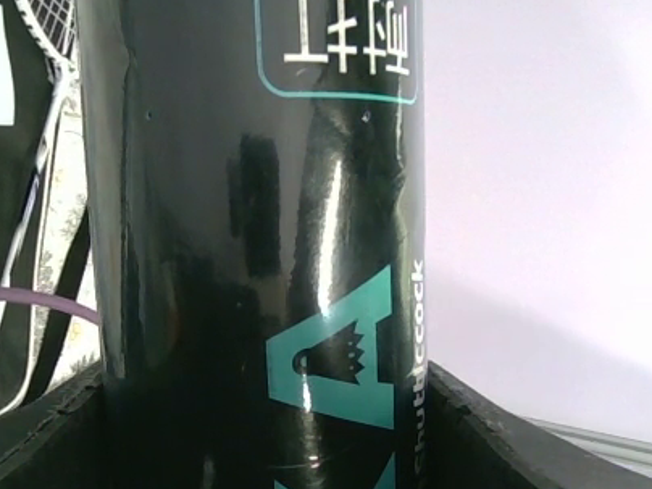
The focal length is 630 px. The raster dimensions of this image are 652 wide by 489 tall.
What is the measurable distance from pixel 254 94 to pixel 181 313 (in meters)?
0.03

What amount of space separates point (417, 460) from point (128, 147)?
7.3cm

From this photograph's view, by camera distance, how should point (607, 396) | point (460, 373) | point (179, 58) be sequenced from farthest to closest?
point (460, 373) → point (607, 396) → point (179, 58)

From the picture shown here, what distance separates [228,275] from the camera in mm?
93

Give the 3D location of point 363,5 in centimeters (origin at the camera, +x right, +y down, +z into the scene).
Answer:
(0.5, -3.6, 9.8)

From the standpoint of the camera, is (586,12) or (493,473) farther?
(586,12)

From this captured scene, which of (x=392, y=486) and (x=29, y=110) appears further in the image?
(x=29, y=110)

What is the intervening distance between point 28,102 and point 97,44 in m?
0.41

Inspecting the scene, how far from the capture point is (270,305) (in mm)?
94

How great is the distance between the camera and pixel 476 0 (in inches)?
25.25

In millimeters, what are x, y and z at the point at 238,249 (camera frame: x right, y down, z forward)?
(-13, 1, 93)

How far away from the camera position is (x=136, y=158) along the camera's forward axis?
95mm

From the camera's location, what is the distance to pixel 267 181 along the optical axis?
0.305 ft

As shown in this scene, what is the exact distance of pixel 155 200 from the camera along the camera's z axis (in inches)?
3.72

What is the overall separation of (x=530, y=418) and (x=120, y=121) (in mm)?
1080

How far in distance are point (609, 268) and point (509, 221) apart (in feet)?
0.44

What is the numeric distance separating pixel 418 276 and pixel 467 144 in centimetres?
66.9

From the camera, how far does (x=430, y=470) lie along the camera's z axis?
0.404ft

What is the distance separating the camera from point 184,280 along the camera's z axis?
9.4 cm

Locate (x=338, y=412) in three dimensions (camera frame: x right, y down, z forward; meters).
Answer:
(0.002, 0.027, 0.099)

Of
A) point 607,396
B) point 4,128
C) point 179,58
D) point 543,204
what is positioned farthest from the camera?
point 607,396

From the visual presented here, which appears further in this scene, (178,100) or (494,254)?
(494,254)

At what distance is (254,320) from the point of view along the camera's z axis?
9.4 cm
